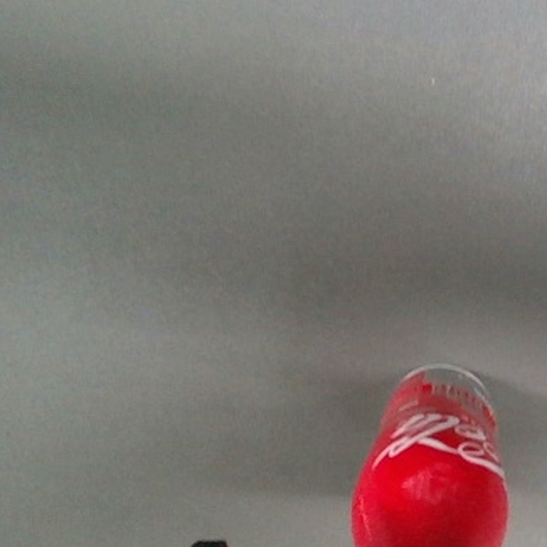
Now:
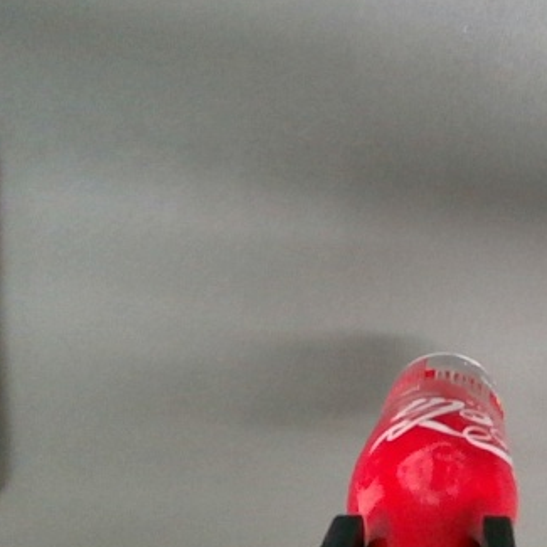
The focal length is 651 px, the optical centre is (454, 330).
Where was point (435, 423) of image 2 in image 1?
moved
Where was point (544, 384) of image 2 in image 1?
[541, 520]
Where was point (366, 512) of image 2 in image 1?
moved
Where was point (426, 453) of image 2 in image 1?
moved
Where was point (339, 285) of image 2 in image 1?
[279, 400]
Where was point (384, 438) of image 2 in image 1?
moved
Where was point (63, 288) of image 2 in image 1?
out of view
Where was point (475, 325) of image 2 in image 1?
hidden
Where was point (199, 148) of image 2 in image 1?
[100, 232]
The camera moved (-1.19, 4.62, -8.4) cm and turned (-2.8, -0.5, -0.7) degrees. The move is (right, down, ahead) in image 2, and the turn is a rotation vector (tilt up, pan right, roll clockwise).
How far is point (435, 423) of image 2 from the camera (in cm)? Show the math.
Same point in image 1: it moved, so can't triangulate
Depth ~ 19.1 cm
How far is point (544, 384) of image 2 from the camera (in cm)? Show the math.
Same point in image 1: (541, 520)
Lens distortion: small
Without the rotation = (541, 520) rotated by (2.8, 0.5, 0.7) degrees = (544, 487)
Disparity in y = 487 - 384 = 103 px
Pixels from centre = 487 - 330 = 157 px
Depth = (focal length * move down - pixels from centre * move ahead) / disparity = (651 * 4.62 - 157 * (-8.4)) / 103 = (3007.62 - (-1318.8)) / 103 = 4326.42 / 103 = 42.0 cm
